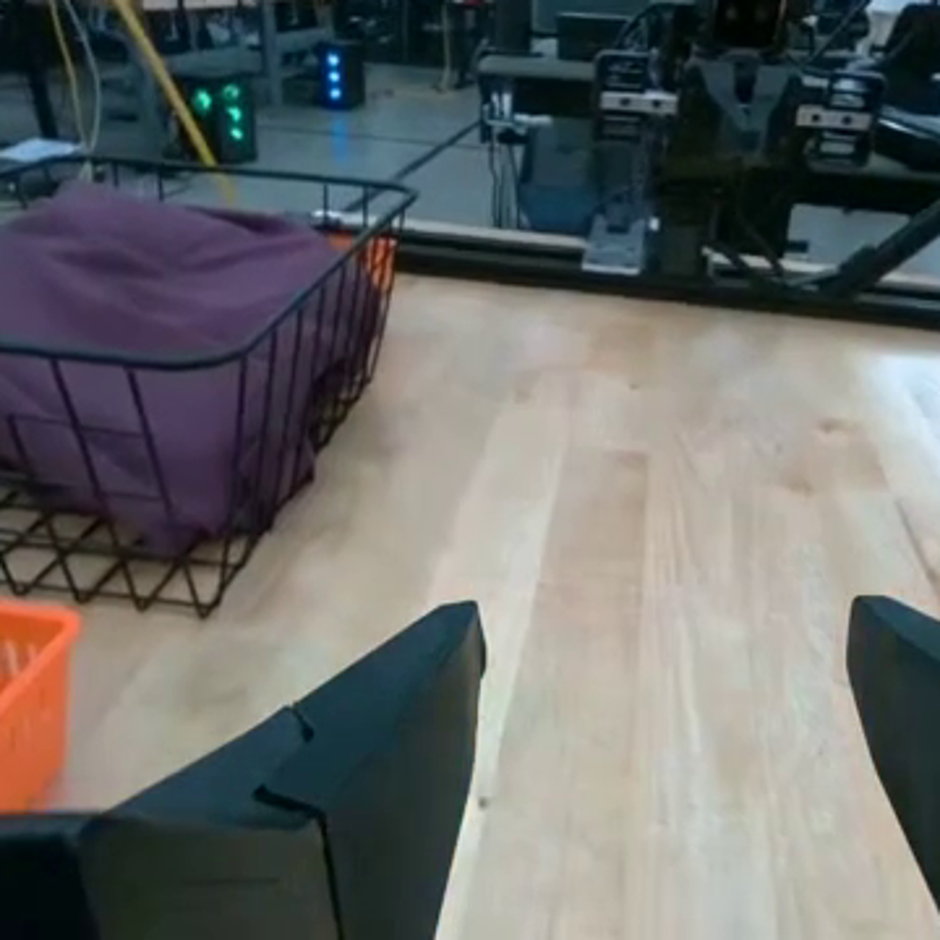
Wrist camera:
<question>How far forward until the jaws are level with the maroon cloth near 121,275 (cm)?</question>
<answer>33.3</answer>
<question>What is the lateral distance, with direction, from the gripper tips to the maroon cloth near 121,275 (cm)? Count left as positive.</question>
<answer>24.6</answer>
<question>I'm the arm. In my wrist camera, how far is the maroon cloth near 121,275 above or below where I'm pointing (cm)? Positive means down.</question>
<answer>-0.7</answer>
